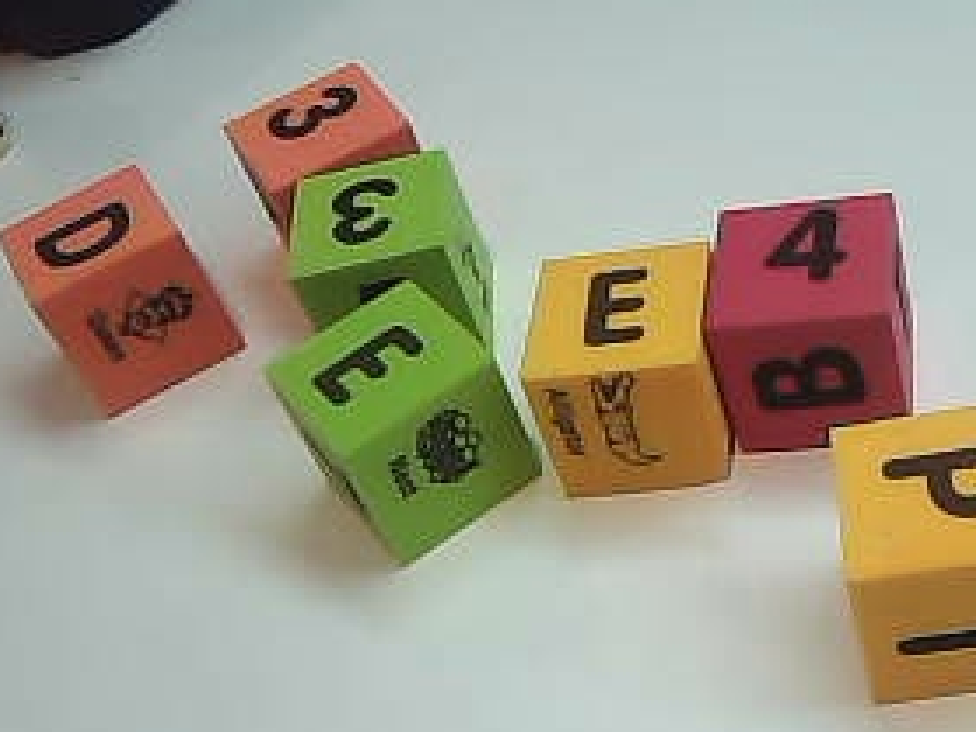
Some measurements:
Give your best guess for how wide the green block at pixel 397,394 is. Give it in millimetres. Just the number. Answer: 54
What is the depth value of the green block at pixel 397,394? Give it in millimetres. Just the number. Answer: 439
